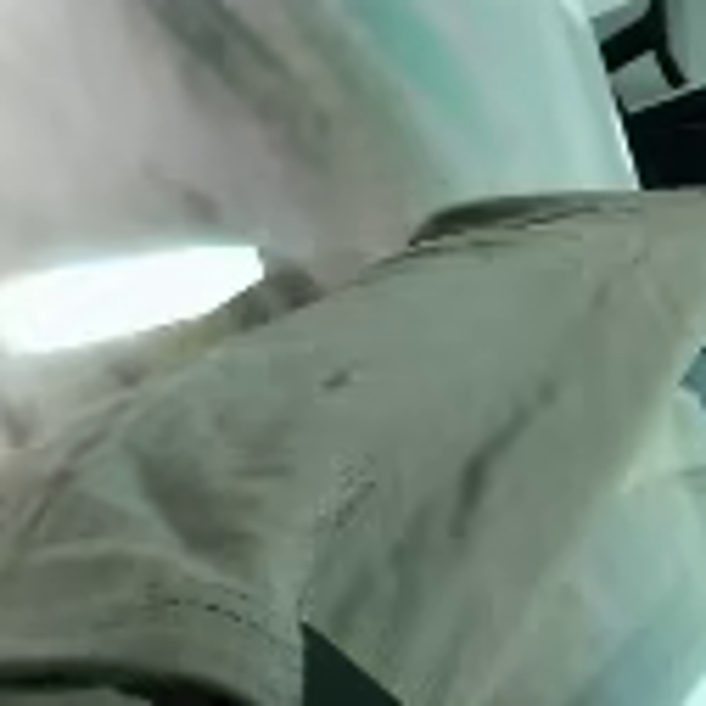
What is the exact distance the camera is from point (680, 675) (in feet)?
3.556

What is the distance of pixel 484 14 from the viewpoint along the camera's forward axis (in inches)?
41.51

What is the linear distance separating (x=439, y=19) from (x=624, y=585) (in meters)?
0.439

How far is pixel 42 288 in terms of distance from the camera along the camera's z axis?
0.549 metres

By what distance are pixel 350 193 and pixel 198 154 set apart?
14.6 cm

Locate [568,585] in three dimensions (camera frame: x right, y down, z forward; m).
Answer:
(0.151, 0.162, 0.940)

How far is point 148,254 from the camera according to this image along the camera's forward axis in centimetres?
61.7

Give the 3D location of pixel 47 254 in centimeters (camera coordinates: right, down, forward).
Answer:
(-12.7, -4.1, 55.8)

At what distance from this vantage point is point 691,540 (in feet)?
3.851

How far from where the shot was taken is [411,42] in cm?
93.0

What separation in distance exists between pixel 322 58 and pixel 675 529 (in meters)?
0.547

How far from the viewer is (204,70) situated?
701 millimetres

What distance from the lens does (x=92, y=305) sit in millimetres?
575

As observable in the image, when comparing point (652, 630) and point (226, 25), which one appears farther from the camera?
point (652, 630)

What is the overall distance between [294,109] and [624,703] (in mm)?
507

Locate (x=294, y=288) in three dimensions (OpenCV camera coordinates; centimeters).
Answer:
(-3.1, -3.4, 72.0)

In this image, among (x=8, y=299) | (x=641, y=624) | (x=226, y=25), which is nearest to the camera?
(x=8, y=299)

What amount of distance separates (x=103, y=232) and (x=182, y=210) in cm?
6.4

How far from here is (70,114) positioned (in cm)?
59.6

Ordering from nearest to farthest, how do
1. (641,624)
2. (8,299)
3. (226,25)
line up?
(8,299)
(226,25)
(641,624)

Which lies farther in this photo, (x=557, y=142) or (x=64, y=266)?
(x=557, y=142)

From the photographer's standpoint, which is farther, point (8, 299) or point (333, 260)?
point (333, 260)

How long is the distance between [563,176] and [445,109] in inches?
7.56
